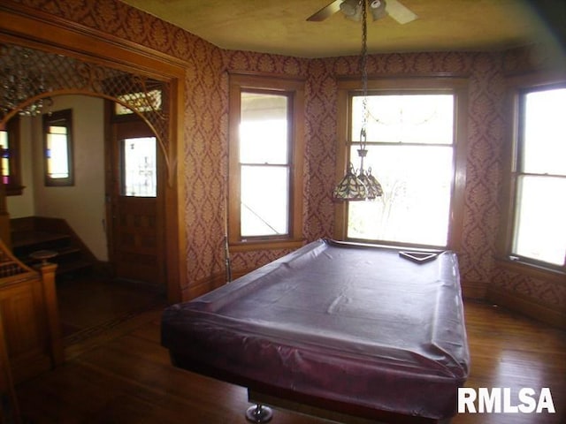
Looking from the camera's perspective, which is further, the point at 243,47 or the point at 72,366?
the point at 243,47

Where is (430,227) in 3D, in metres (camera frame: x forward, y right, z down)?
(4.36, 1.79, 0.19)

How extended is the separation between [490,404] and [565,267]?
1968mm

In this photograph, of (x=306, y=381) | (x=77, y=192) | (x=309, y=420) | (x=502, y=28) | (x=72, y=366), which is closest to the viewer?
(x=306, y=381)

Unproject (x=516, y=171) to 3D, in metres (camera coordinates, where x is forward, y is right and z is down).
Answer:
(3.91, 2.56, -0.44)

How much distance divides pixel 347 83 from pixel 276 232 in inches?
81.0

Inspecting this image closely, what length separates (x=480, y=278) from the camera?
420 cm

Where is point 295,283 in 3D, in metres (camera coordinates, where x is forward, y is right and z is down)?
(2.20, 0.08, 0.44)

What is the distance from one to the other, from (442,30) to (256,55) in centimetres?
206

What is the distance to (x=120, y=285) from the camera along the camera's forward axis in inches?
181

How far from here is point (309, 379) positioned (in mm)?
1301

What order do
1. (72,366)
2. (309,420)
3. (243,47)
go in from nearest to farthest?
(309,420) → (72,366) → (243,47)

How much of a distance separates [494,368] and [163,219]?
3646 mm

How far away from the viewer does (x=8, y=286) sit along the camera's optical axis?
2.38 metres

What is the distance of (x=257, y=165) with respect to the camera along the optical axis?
449 centimetres

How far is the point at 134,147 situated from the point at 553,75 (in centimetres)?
471

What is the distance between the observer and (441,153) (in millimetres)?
4242

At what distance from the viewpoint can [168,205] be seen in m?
3.74

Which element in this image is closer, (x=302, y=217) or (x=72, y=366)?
(x=72, y=366)

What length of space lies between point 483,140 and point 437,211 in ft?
3.09

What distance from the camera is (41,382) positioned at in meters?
2.48

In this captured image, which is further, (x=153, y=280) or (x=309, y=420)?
(x=153, y=280)

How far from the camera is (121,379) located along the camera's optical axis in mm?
2520
